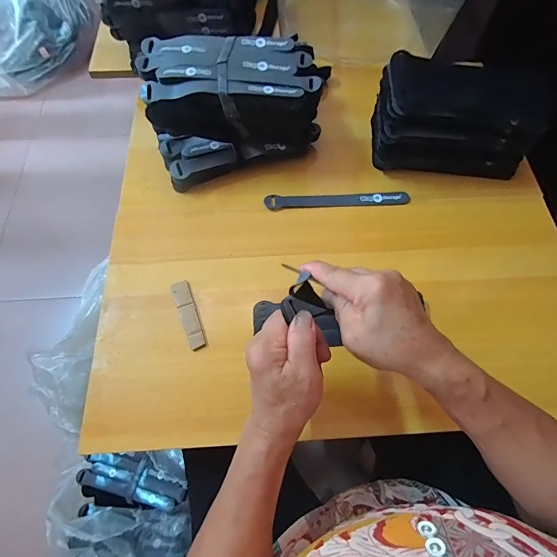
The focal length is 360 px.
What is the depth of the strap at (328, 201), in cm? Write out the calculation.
Edge pixels: (264, 202), (410, 200)
Actual size ≈ 20.2 cm
Size in pixels = √((410 − 264)² + (202 − 200)²) = 146 px
Depth = focal length × actual size / size in pixels = 360 × 20.2 / 146 = 49.8 cm
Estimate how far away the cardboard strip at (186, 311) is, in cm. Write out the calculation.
Edge pixels: (178, 282), (199, 349)
Actual size ≈ 8.3 cm
Size in pixels = √((199 − 178)² + (349 − 282)²) = 70 px
Depth = focal length × actual size / size in pixels = 360 × 8.3 / 70 = 42.7 cm
